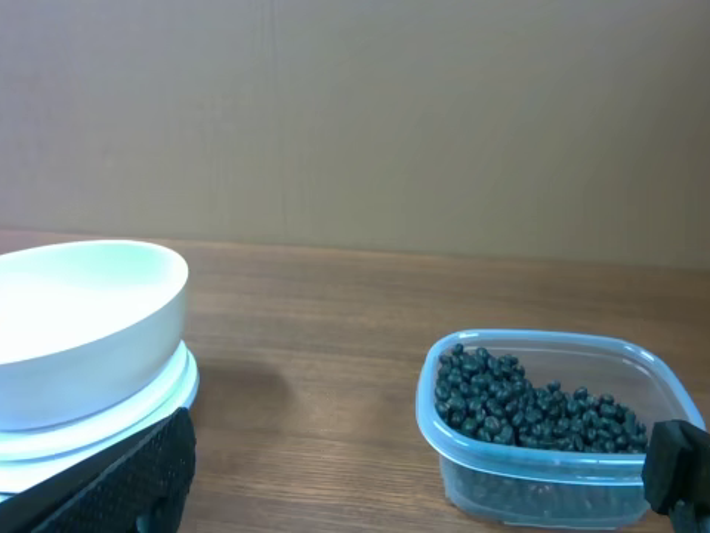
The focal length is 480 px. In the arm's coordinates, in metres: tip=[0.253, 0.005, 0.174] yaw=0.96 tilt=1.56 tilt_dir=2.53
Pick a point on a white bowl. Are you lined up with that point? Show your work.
White bowl: pixel (73, 304)
Spot straight below the gripper: below the image
Error right in the image ~ -0.276 m
Error up in the image ~ 0.253 m
Image right, in the arm's axes = (cos(yaw), sin(yaw)) = (cos(0.96), sin(0.96)) = (0.574, 0.819)
Image up, in the arm's axes = (-sin(yaw), cos(yaw)) = (-0.819, 0.574)
Move = error right * image right + error up * image up = -0.276 * (0.574, 0.819) + 0.253 * (-0.819, 0.574) = (-0.366, -0.081) m
New position = tip + move = (0.253, 0.005) + (-0.366, -0.081) = (-0.113, -0.076) m
Distance to move = sqrt((-0.366)**2 + (-0.081)**2) = 0.375 m
Lined up (within 0.02 m)? 0.375 >= 0.02, so no
